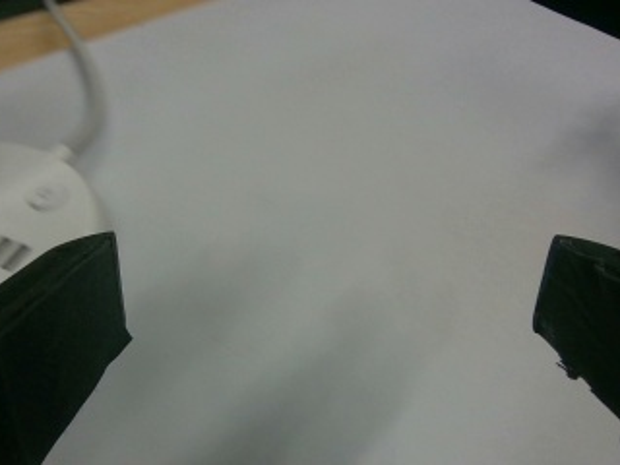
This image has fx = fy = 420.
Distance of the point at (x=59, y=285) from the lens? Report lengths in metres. Maybe 0.066 m.
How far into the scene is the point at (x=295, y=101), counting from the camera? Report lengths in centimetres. It's 31.5 cm away.
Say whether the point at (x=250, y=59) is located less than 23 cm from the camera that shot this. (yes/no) No
